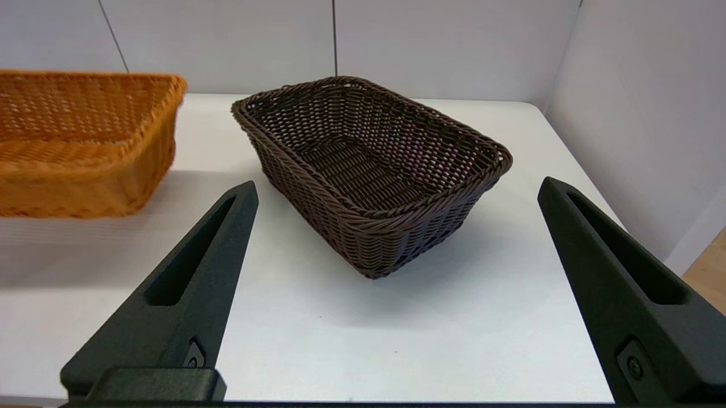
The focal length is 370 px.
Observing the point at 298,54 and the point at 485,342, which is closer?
the point at 485,342

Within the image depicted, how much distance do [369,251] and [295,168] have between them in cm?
9.3

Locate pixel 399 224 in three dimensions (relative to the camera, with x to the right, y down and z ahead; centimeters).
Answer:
(2.5, 1.3, 26.0)

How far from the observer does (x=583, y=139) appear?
0.527m

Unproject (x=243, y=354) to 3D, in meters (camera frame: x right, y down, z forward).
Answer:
(-0.088, 0.109, 0.267)

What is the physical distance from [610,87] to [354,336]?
1.497ft

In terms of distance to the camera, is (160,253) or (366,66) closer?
(160,253)

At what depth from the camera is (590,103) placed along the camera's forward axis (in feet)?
1.680

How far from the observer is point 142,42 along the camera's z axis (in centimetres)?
61.2

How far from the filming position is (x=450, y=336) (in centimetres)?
27.7

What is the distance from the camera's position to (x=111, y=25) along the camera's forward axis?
1.961ft

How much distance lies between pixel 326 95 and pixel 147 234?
0.869ft

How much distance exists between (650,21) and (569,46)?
167 millimetres

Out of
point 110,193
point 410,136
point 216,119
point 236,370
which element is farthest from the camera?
point 216,119

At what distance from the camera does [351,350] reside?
0.269 metres

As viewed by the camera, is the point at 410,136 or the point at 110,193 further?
the point at 410,136

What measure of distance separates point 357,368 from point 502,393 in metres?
0.099

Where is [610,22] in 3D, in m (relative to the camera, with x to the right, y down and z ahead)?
(0.321, -0.239, 0.473)

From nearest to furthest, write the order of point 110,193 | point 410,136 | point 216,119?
point 110,193 → point 410,136 → point 216,119

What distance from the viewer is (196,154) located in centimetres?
49.3

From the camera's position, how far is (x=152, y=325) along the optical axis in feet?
0.226

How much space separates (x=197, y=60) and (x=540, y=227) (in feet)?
1.963

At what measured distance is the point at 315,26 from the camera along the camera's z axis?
0.579 meters
